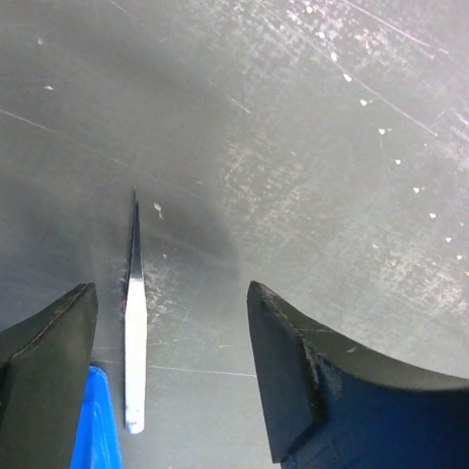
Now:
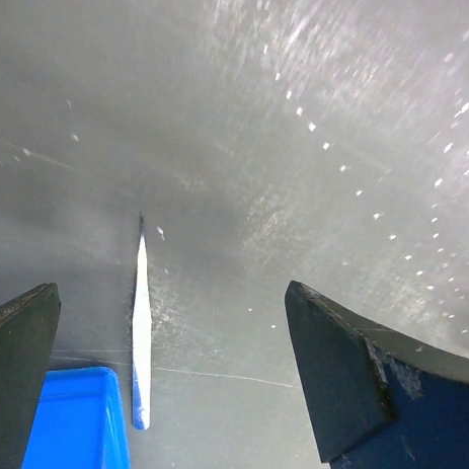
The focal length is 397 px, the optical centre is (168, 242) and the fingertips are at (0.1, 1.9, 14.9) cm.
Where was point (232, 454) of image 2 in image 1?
[234, 455]
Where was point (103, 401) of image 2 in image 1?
[91, 405]
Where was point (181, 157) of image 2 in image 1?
[186, 113]
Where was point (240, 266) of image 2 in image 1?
[251, 249]
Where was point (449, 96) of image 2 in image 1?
out of view
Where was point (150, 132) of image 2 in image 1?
[146, 78]
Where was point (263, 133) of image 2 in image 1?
[288, 84]
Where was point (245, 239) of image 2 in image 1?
[260, 218]
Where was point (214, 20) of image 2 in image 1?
out of view
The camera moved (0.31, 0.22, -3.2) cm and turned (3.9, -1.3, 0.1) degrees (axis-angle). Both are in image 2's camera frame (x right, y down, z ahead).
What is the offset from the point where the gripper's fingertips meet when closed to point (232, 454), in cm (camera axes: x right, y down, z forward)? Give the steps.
Match in image 1: (234, 455)
Lens distortion: small
With the camera's turn undone = (234, 455) rotated by (-3.9, 1.3, -0.1) degrees = (247, 492)
Parallax in y = 492 - 454 = 38 px
Pixels from centre = 492 - 242 = 250 px
Depth = (focal length * move down - pixels from centre * move ahead) / parallax = (397 * 0.22 - 250 * (-3.2)) / 38 = (87.34 - (-800)) / 38 = 887.34 / 38 = 23.4 cm
Right of the camera = (x - centre x) * depth / focal length = (232 - 168) * 23.4 / 397 = 3.8 cm
Down from the camera = (y - centre y) * depth / focal length = (454 - 242) * 23.4 / 397 = 12.5 cm
Offset = (right, down, depth) - fingertips = (3.8, 12.5, 23.4) - (0.1, 1.9, 14.9) = (3.7, 10.6, 8.5) cm
Between the fingers? no
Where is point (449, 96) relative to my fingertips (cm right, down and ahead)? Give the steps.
Match in image 1: out of view, so can't triangulate
Depth ~ 16.7 cm
Right of the camera ~ 12.0 cm
Down from the camera ~ -6.2 cm
Offset = (right, down, depth) - fingertips = (12.0, -6.2, 16.7) - (0.1, 1.9, 14.9) = (11.9, -8.1, 1.8) cm
Between the fingers? no
